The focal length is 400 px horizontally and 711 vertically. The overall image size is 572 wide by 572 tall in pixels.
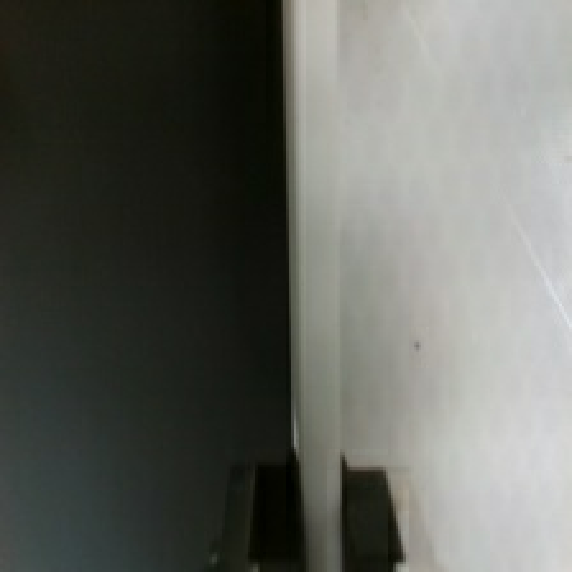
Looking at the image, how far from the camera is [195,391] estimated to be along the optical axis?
0.14 meters

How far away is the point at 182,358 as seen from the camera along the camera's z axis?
135 mm
